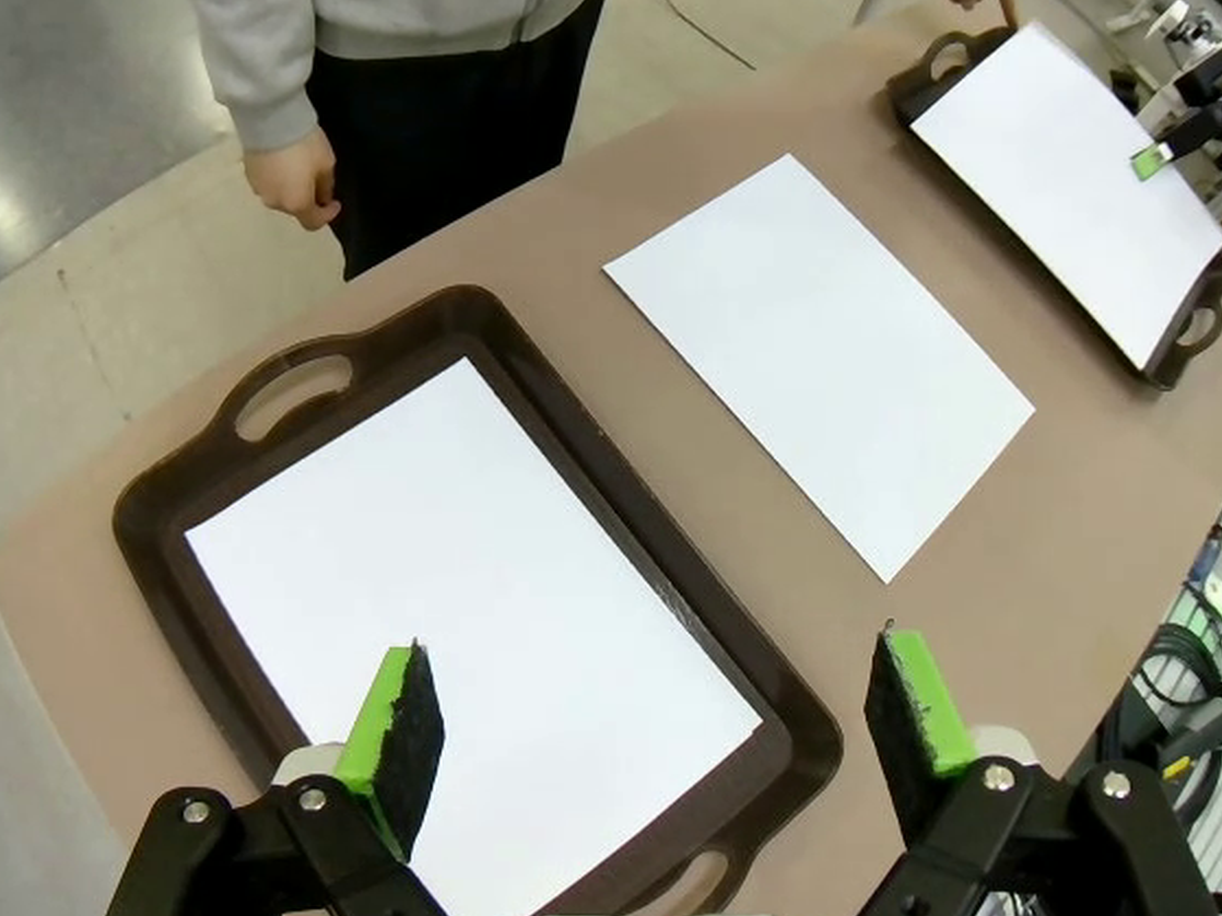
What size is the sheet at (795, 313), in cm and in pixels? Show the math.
Actual size: about 29.2 cm
Edges: (702, 210), (961, 497)
Size in the image = sqrt((961 - 702)^2 + (497 - 210)^2) = 387 px
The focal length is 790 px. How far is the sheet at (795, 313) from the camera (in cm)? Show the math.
Distance = focal length * actual size / size in the image = 790 * 29.2 / 387 = 59.6 cm
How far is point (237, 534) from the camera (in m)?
0.432
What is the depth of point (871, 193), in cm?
64.2
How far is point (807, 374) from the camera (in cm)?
55.6
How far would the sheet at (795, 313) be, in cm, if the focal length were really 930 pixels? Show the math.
Distance = focal length * actual size / size in the image = 930 * 29.2 / 387 = 70.2 cm
